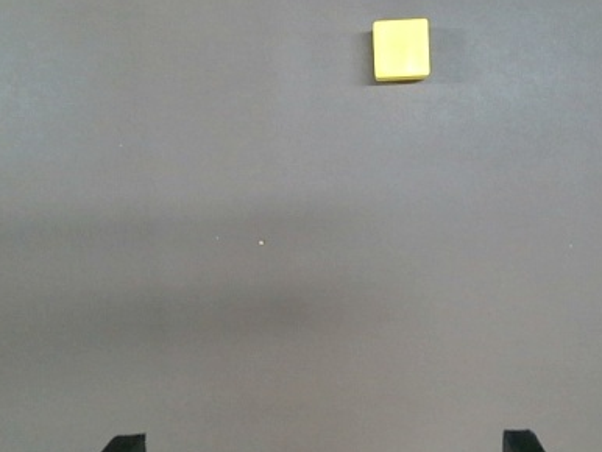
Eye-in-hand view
Looking at this photo, what's the depth of point [253, 141]? Measure in meters. Digits only.
=> 0.613
Say the depth of point [590, 424]. Measure in meters. Digits only.
=> 0.613
how far between point [117, 5] and point [231, 261]
Measure in meters. Digits only.
=> 0.276
